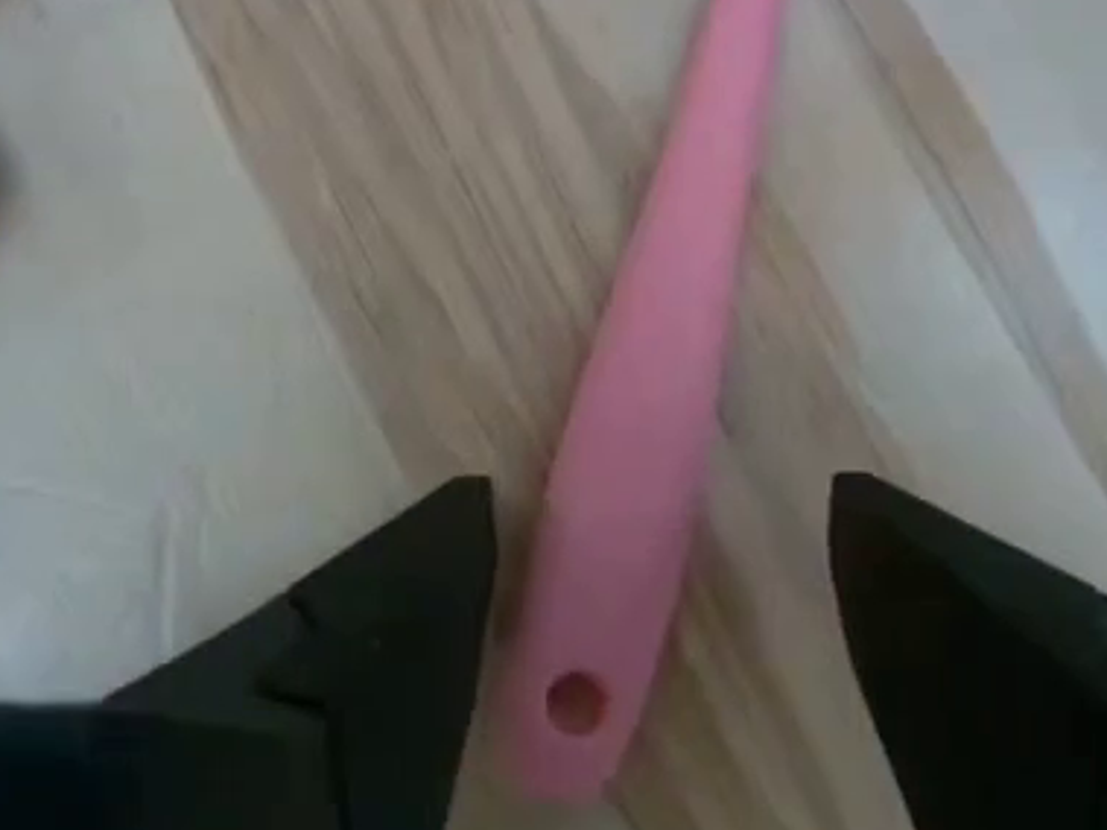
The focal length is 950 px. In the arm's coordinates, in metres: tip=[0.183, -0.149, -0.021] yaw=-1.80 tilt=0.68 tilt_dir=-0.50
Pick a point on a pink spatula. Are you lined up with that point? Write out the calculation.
Pink spatula: pixel (664, 349)
Going straight down, the gripper lands at: (662, 521)
Gap right in the image ≈ -0.004 m
Gap up in the image ≈ 0.016 m
Image right, in the arm's axes = (cos(yaw), sin(yaw)) = (cos(-1.80), sin(-1.80)) = (-0.227, -0.974)
Image up, in the arm's axes = (-sin(yaw), cos(yaw)) = (0.974, -0.227)
Move = gap right × image right + gap up × image up = -0.004 × (-0.227, -0.974) + 0.016 × (0.974, -0.227) = (0.016, 0.000) m
Goal = tip + move = (0.183, -0.149) + (0.016, 0.000) = (0.199, -0.149) m
Length of the move = √(0.016² + 0.000²) = 0.016 m
Lined up (within 0.02 m)? 0.016 < 0.02, so yes
